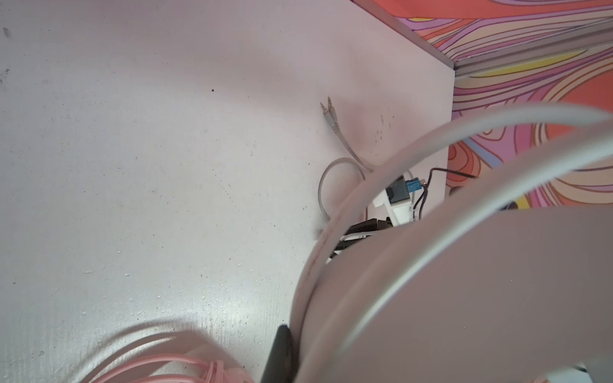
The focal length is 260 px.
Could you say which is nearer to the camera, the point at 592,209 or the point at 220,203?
the point at 592,209

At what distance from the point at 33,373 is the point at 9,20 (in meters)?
0.257

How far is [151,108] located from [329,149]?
24.4 centimetres

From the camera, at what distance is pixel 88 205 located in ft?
0.708

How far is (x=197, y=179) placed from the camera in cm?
27.5

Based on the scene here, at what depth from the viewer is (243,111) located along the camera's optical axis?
0.995 feet

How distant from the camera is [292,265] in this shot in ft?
1.224

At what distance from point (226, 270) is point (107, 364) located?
0.133 m

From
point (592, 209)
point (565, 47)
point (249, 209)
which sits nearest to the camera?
point (592, 209)

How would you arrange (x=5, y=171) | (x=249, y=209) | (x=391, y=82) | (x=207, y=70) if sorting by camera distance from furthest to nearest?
1. (x=391, y=82)
2. (x=249, y=209)
3. (x=207, y=70)
4. (x=5, y=171)

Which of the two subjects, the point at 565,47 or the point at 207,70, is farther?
the point at 565,47

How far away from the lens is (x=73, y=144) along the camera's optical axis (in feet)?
0.678

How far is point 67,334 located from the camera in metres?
0.213

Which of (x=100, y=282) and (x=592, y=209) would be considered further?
(x=100, y=282)

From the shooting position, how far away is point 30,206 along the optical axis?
193 millimetres

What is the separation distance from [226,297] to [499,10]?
65.5 centimetres

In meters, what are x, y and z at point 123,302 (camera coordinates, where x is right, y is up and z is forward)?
(-0.176, -0.100, 0.238)

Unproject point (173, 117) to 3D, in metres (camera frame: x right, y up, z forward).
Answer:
(-0.134, 0.070, 0.255)

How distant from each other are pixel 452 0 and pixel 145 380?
665 mm

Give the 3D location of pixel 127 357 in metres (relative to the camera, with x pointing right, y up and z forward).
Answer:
(-0.177, -0.154, 0.245)

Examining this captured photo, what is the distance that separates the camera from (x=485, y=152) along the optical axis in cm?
68.3

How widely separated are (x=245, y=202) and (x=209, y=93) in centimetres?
12.2

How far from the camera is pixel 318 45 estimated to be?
1.216 feet
